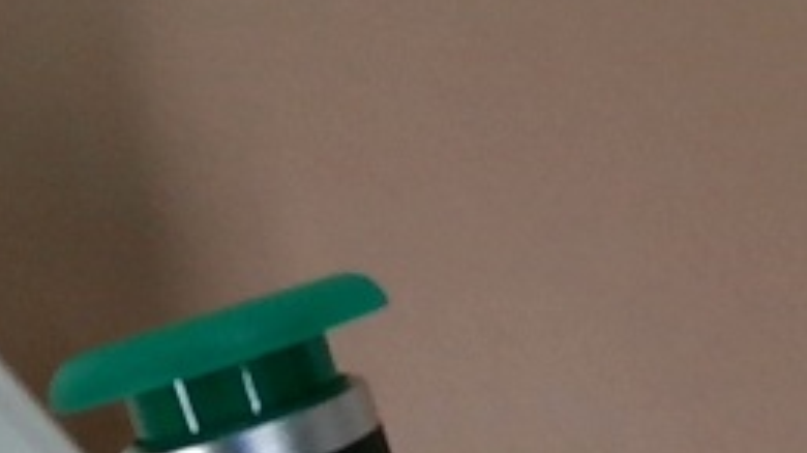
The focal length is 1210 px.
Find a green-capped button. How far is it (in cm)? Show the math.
Position in the image: (203, 376)
Endpoints: (207, 314), (242, 426)
Apparent span = sqrt((242 - 207)^2 + (426 - 314)^2) = 117 px
Physical span ≈ 1.2 cm
Depth = focal length * physical span / apparent span = 1210 * 1.2 / 117 = 12.4 cm
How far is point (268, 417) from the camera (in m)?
0.124
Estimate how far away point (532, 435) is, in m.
0.350
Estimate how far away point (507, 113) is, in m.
0.350
